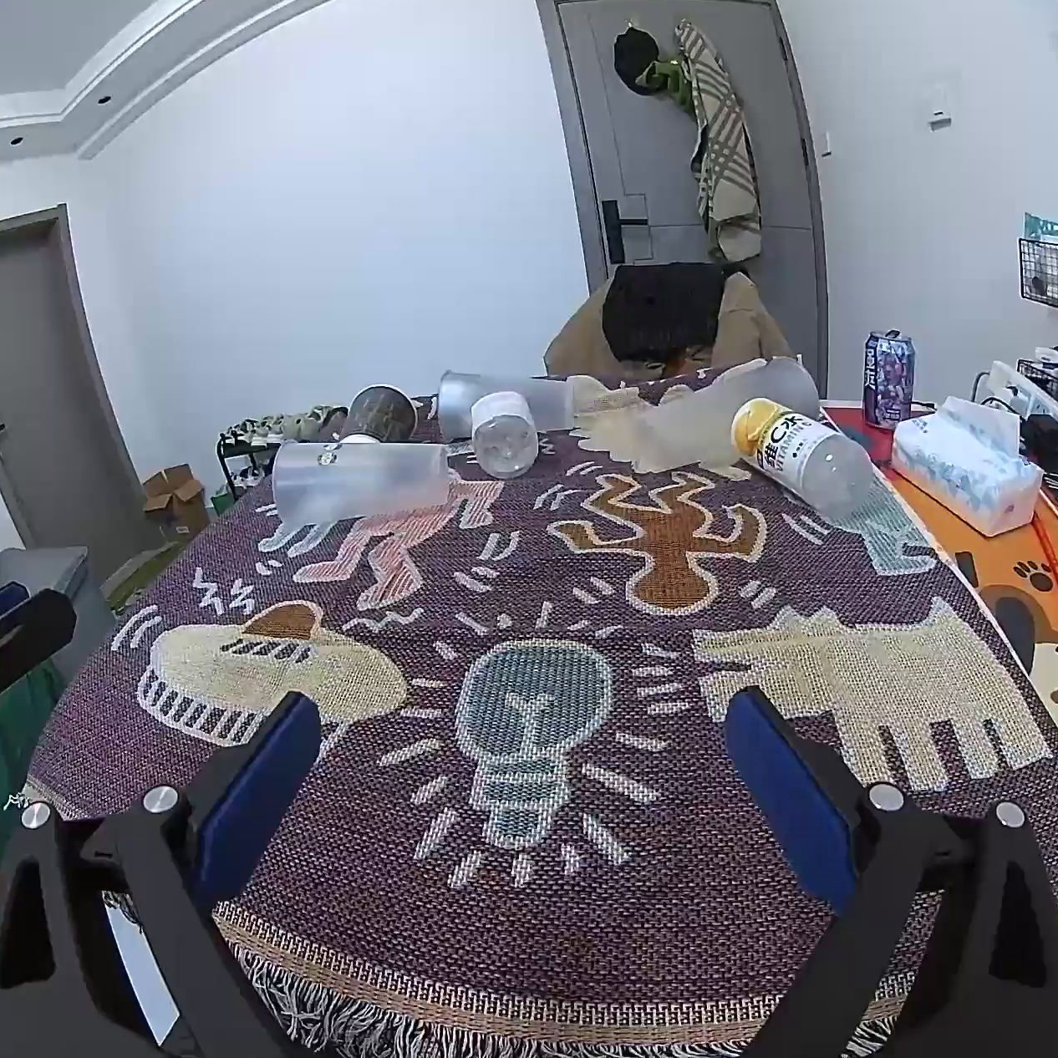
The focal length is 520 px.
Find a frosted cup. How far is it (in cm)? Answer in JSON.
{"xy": [322, 482], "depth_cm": 43.6}
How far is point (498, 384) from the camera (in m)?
0.587
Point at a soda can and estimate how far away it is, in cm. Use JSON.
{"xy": [889, 354], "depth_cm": 44.2}
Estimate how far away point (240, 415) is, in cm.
216.4
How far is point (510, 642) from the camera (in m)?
0.297
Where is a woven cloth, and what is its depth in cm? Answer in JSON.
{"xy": [522, 851], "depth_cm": 18.5}
